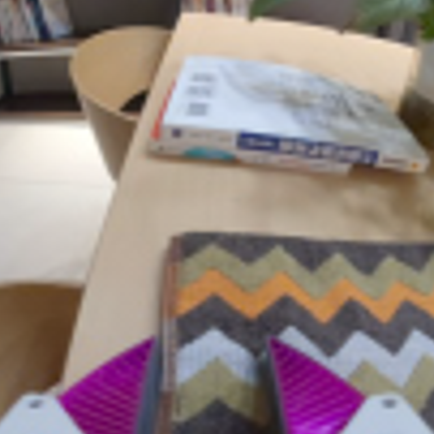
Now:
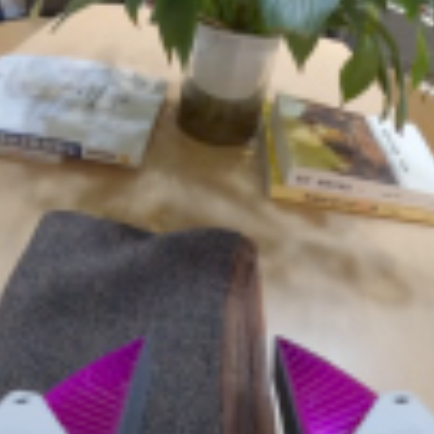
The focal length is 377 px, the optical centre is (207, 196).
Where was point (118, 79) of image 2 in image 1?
[340, 87]
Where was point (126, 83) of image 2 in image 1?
[350, 92]
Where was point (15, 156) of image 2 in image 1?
[293, 168]
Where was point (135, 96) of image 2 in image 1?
[371, 105]
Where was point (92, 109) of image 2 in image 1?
[355, 117]
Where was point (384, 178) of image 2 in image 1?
out of view
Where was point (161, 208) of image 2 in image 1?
out of view
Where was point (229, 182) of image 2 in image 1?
out of view
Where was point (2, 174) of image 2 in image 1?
[293, 187]
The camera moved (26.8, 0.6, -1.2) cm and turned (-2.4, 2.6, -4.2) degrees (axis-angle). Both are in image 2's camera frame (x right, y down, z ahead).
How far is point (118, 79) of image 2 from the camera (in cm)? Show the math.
In image 1: (340, 87)
Lens distortion: too large to triangulate
Depth by eye ≈ 44.3 cm
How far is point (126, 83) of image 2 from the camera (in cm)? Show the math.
In image 1: (350, 92)
Lens distortion: too large to triangulate
Depth by eye ≈ 44.1 cm
